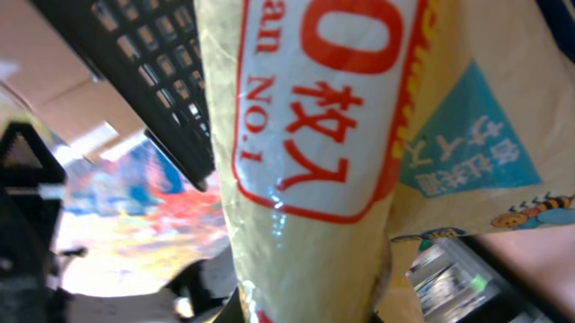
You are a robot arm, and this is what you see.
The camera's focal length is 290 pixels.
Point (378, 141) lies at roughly 59 mm from the camera.
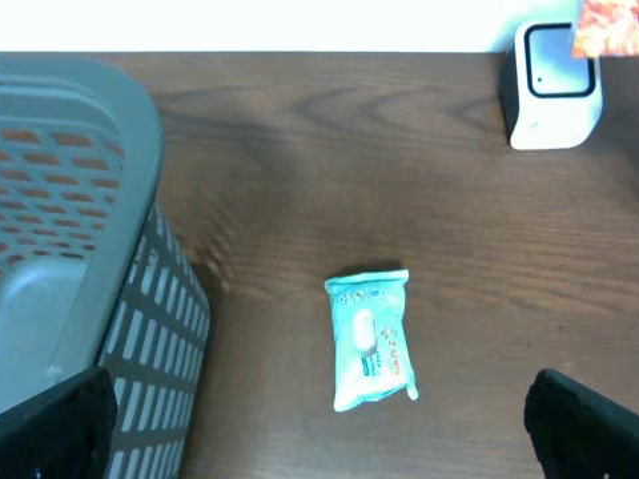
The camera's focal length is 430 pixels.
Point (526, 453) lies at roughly 388 mm from the camera.
